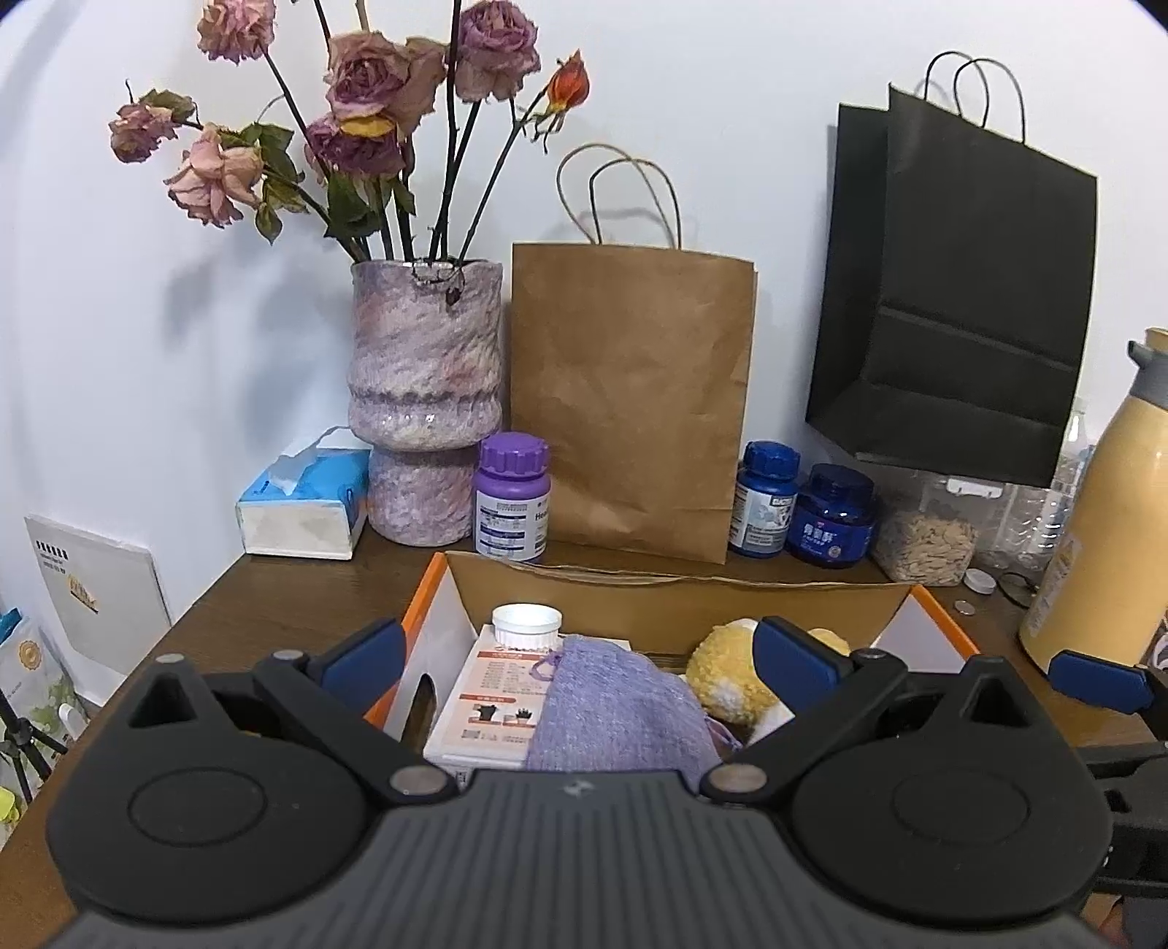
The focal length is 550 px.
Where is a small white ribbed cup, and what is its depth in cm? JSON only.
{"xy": [528, 626], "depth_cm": 29.8}
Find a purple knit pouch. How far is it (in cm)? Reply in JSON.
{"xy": [614, 712], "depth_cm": 22.2}
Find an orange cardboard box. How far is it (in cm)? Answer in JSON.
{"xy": [658, 588], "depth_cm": 33.1}
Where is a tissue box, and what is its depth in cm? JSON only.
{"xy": [307, 497], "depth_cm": 40.3}
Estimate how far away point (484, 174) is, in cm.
43.6
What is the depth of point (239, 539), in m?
0.610
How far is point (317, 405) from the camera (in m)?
0.536
